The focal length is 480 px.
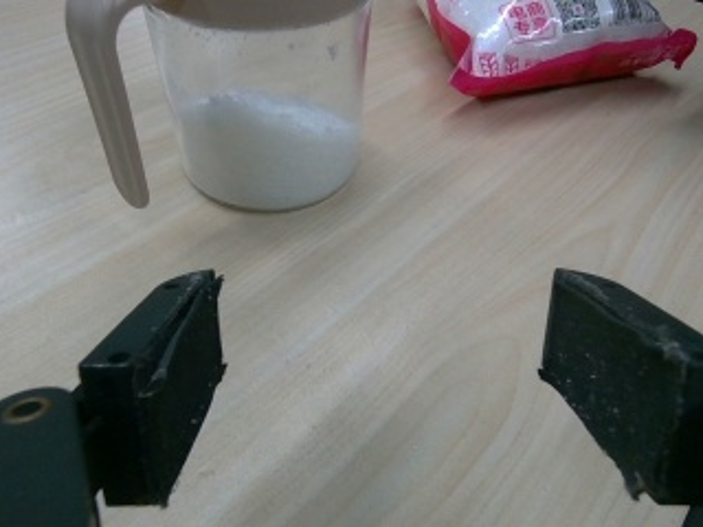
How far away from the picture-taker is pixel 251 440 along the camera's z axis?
13.2 cm

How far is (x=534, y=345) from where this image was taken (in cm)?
15.9

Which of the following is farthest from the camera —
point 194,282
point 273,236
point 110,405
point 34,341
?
point 273,236

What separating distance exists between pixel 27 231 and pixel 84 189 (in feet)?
0.09

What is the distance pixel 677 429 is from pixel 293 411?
0.10 meters

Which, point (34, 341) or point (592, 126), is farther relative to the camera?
point (592, 126)

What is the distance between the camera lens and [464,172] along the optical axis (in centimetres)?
22.0

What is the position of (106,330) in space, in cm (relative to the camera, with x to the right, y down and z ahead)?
(-7.9, 2.2, 15.2)

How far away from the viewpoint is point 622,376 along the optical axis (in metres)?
0.07

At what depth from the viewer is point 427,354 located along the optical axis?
154 millimetres

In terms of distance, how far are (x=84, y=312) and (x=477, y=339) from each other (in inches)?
5.14

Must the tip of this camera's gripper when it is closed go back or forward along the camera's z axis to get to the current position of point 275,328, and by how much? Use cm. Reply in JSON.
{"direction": "forward", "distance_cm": 4.3}

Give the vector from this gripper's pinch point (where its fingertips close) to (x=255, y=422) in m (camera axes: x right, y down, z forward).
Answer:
(-0.035, 0.038, 0.022)

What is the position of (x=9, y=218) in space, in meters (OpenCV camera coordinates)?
(-0.133, -0.018, 0.182)

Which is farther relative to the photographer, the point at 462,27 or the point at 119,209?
the point at 462,27

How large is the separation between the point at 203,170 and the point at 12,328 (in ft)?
0.28

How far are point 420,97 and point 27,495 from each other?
0.25 m

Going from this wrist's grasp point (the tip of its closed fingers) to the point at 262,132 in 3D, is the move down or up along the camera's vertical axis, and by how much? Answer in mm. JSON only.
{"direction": "up", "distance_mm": 53}

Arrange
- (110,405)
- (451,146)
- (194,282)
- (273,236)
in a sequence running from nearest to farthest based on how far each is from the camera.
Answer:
(110,405) → (194,282) → (273,236) → (451,146)

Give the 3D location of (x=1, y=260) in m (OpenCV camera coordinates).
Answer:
(-0.126, -0.001, 0.168)

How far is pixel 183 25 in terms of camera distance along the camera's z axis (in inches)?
5.51

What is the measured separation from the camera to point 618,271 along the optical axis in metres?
0.18

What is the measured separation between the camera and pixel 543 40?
23.9 centimetres

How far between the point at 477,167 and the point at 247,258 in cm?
11.6

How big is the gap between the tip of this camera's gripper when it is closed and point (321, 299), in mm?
56

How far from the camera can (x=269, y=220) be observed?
0.623 ft
